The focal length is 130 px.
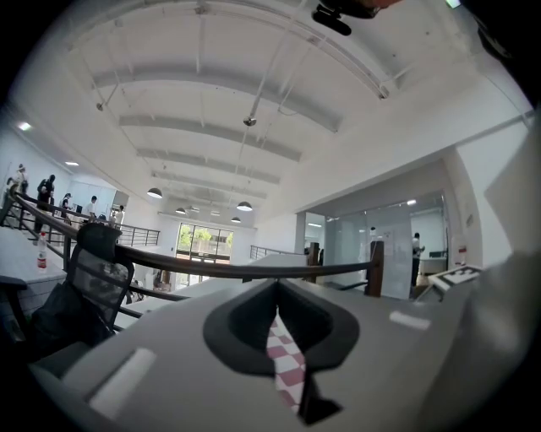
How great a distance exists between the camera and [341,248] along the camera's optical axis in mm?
4012

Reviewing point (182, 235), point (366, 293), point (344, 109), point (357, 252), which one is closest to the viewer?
point (366, 293)

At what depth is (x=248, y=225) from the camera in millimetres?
5971

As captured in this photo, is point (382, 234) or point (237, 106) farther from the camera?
point (382, 234)

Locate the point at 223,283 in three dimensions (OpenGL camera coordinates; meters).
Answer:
(-0.777, -1.060, -1.781)

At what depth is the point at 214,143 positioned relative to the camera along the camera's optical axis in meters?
3.105

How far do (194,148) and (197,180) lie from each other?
167.0cm

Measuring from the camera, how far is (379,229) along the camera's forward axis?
2.948 metres

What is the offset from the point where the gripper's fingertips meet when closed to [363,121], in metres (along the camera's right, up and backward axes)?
(1.552, 1.688, -1.518)

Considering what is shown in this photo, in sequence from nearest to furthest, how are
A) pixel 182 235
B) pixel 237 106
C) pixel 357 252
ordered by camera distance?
1. pixel 237 106
2. pixel 357 252
3. pixel 182 235

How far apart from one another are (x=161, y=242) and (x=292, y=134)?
6911 mm

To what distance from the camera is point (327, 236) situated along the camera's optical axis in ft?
14.244

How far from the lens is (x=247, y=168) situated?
4163 millimetres

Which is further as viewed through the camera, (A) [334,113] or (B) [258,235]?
(B) [258,235]

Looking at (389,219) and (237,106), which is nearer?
(237,106)

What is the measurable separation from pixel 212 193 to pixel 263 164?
2969 millimetres

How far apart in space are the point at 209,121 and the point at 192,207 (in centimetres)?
416.3

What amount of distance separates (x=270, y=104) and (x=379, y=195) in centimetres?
294.5

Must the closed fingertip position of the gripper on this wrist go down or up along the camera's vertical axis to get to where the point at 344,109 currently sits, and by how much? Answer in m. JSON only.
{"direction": "up", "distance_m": 2.086}

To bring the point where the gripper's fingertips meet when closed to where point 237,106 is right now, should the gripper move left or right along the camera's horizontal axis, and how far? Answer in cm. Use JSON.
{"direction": "left", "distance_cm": 74.6}

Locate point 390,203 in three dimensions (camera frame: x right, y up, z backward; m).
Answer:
(3.117, 0.334, -2.711)

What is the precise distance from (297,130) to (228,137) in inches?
66.10

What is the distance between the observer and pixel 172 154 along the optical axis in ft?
11.105

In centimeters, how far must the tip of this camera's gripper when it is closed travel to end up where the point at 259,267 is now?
68.8

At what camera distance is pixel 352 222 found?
3799 mm

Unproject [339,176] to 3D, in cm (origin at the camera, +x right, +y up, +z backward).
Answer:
(119.7, 72.0, -212.0)

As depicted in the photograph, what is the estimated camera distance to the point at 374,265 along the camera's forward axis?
4.174 ft
